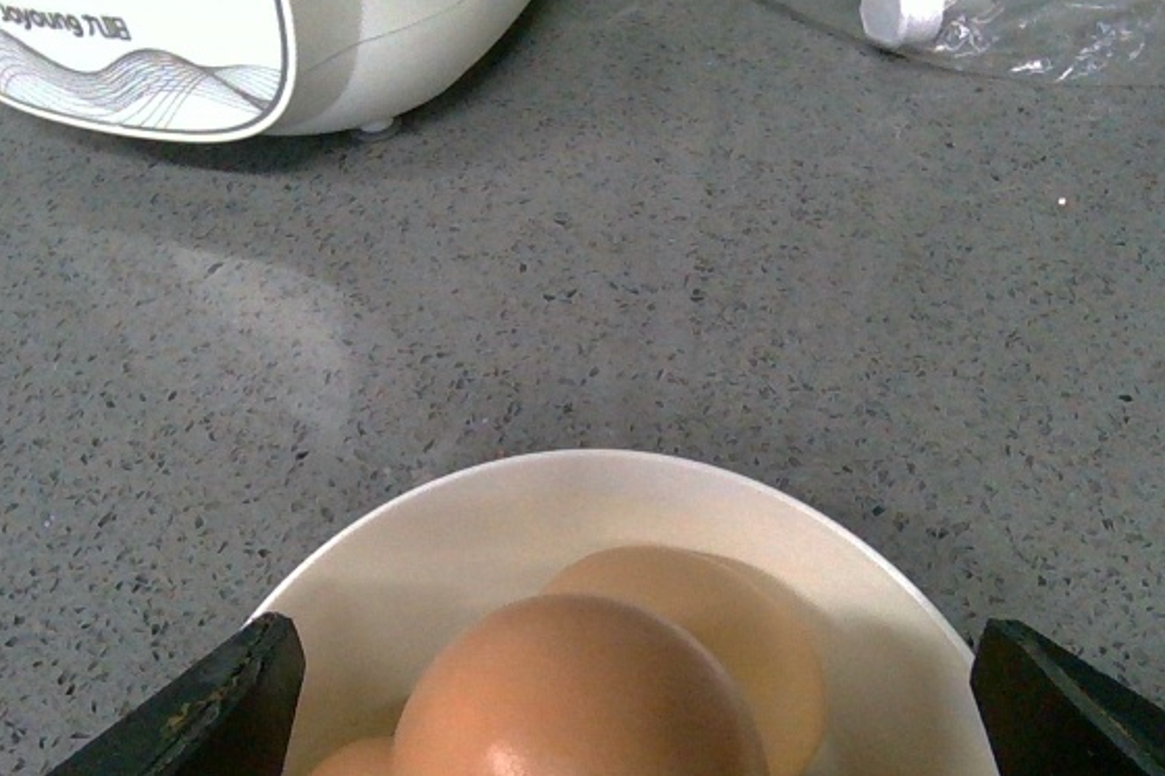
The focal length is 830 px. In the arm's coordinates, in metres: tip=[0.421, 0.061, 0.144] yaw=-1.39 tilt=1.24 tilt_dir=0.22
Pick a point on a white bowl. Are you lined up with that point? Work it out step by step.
White bowl: pixel (469, 544)
Where the gripper would land if it went straight down: (622, 640)
Offset right in the picture ≈ -0.025 m
Offset up in the picture ≈ 0.033 m
Picture right, in the arm's axes = (cos(yaw), sin(yaw)) = (cos(-1.39), sin(-1.39)) = (0.180, -0.984)
Picture up, in the arm's axes = (-sin(yaw), cos(yaw)) = (0.984, 0.180)
Move = offset right · picture right + offset up · picture up = -0.025 · (0.180, -0.984) + 0.033 · (0.984, 0.180) = (0.028, 0.031) m
New position = tip + move = (0.421, 0.061) + (0.028, 0.031) = (0.449, 0.092) m
Distance to move = √(0.028² + 0.031²) = 0.042 m
Lined up (within 0.02 m)? 0.042 ≥ 0.02, so no
